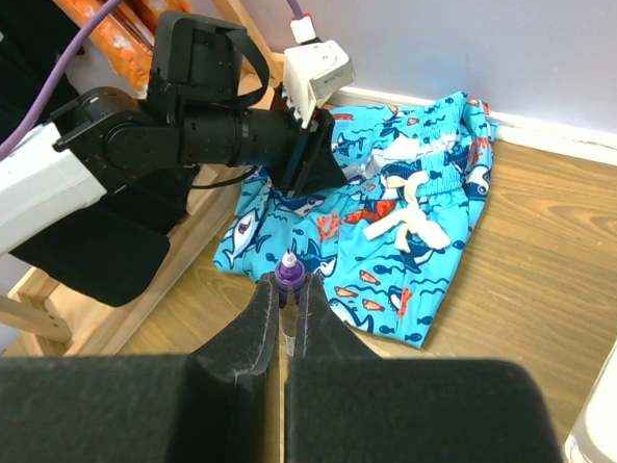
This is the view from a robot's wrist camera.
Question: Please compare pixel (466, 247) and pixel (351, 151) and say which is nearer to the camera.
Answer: pixel (466, 247)

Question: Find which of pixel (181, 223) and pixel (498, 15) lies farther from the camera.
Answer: pixel (181, 223)

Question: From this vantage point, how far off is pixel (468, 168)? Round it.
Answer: 17 inches

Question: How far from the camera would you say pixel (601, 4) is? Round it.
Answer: 13 inches

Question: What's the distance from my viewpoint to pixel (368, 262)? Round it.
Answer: 16 inches

